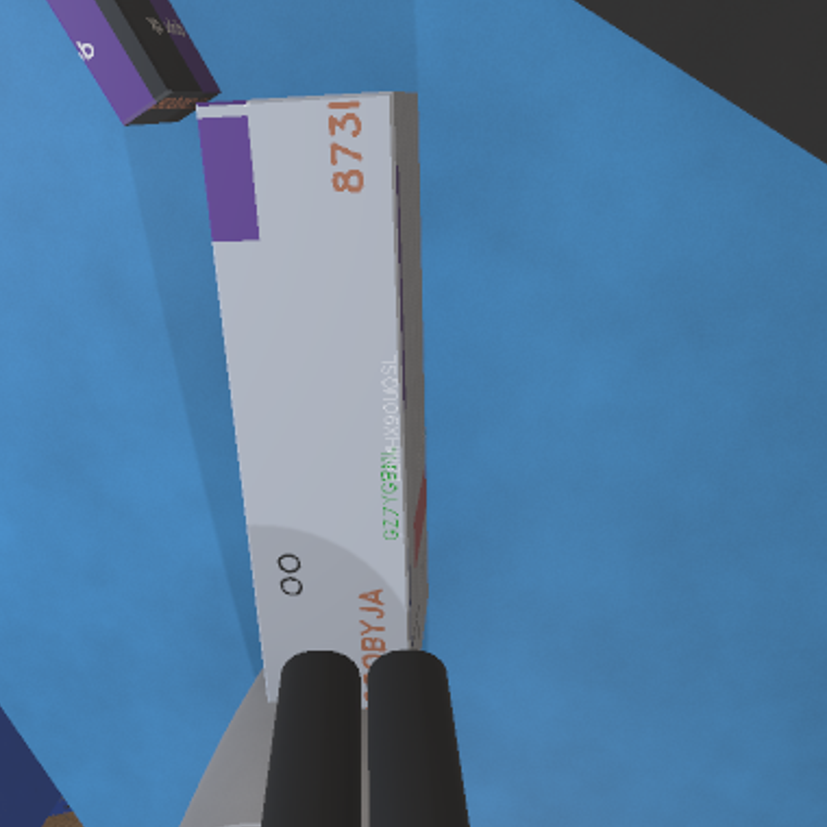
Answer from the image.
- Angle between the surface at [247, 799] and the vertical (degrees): 0
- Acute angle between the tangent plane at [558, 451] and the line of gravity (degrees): 90
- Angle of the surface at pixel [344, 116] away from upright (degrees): 90
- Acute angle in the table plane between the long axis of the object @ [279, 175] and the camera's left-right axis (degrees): 89
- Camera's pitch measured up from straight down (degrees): 22
